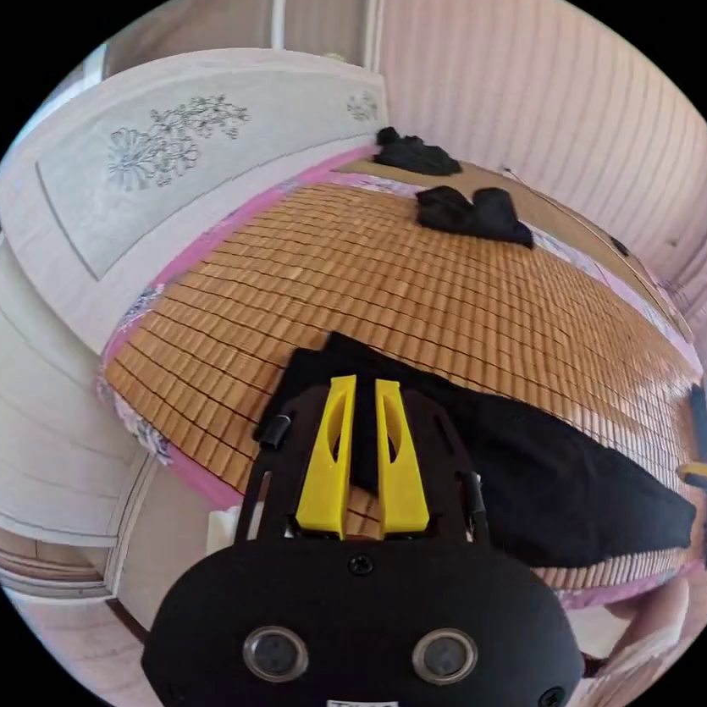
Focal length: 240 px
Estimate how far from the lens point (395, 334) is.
Depth: 0.430 m.
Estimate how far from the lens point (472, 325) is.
Depth: 0.452 m.
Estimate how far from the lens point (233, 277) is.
Depth: 0.519 m.
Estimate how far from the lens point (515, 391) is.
Depth: 0.366 m.
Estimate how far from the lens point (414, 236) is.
Depth: 0.632 m.
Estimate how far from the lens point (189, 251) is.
Depth: 0.606 m.
